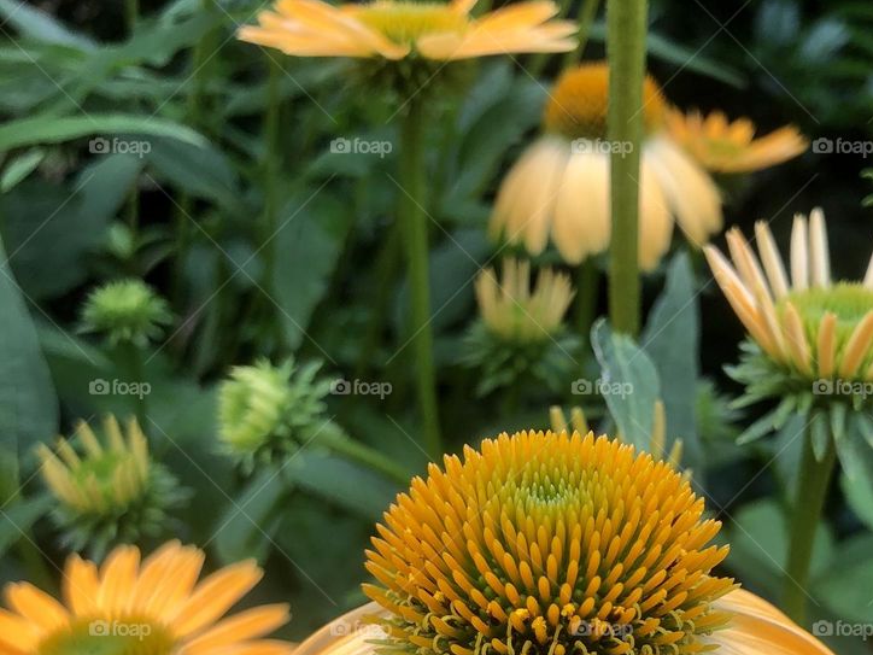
[request] Work out how far the green leaf located at column 678, row 354 is from the camera's viewpoint.
[reply] 10.1in
